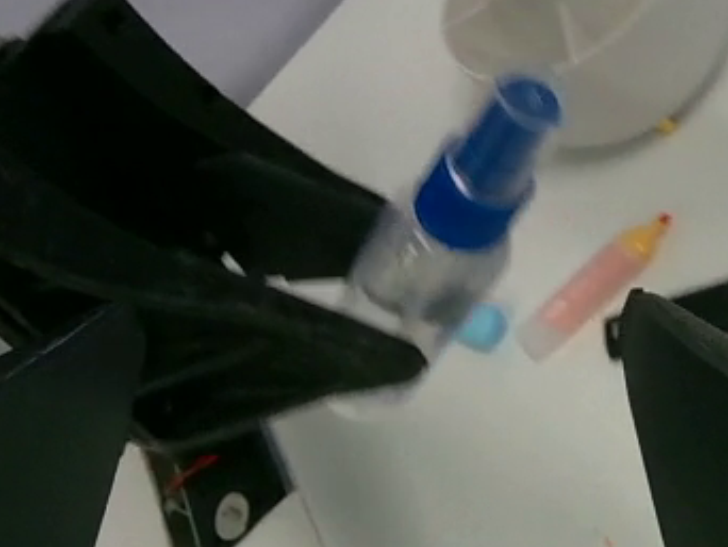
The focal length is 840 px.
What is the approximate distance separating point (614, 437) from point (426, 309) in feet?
0.804

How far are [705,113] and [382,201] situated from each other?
289mm

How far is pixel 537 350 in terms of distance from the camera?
0.456 meters

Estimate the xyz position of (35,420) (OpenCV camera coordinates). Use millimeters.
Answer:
(-42, 19, 111)

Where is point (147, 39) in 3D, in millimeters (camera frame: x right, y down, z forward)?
(-59, -64, 227)

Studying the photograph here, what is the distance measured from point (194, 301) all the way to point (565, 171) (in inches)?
13.34

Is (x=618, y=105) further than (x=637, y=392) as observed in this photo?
Yes

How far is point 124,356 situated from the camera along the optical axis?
14.4 cm

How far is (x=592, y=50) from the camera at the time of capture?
1.284 feet

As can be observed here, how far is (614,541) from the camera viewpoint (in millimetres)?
389

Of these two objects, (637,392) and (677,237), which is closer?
(637,392)

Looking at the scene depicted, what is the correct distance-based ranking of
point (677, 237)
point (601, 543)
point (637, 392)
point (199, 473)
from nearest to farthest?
point (637, 392) → point (601, 543) → point (677, 237) → point (199, 473)

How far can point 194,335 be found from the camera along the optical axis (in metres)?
0.216

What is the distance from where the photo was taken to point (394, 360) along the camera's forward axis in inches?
8.18

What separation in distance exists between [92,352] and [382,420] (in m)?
0.392

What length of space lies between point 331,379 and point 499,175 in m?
0.079

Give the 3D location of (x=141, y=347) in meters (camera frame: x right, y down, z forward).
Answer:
(-0.039, 0.013, 0.151)

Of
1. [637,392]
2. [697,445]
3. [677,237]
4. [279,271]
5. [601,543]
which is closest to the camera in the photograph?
[697,445]

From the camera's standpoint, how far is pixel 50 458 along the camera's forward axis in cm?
11.6

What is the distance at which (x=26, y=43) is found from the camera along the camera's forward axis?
0.717 feet

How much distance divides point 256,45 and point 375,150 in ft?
0.695

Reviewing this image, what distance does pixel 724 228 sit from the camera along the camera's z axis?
1.350 feet

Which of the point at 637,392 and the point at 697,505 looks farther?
the point at 637,392
